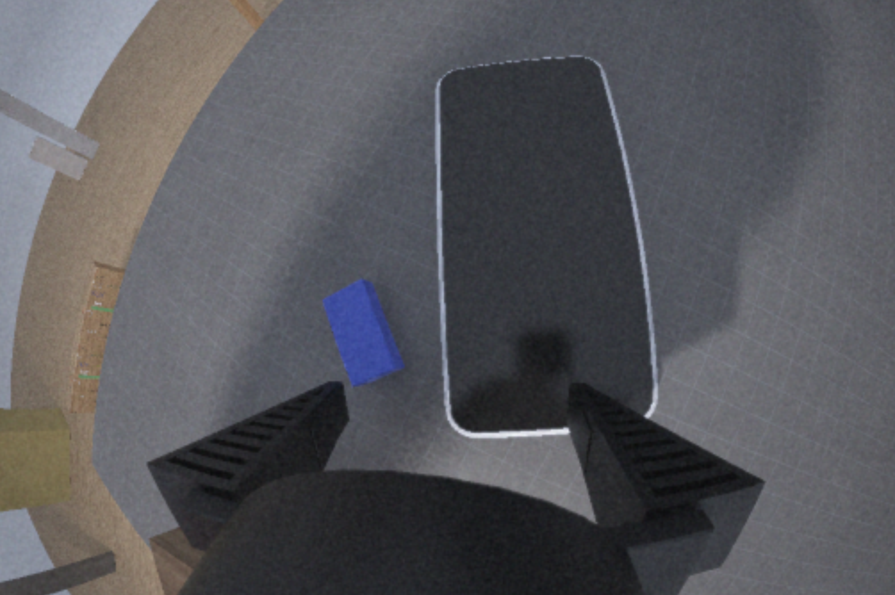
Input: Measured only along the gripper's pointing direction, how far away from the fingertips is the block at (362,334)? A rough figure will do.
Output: 2 cm
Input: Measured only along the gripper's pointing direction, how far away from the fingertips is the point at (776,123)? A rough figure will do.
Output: 4 cm
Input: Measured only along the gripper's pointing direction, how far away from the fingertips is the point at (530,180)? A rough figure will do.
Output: 3 cm
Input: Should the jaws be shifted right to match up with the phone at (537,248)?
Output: yes
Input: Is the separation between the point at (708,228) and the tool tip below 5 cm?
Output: no
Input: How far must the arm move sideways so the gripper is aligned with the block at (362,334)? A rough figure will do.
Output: left 3 cm
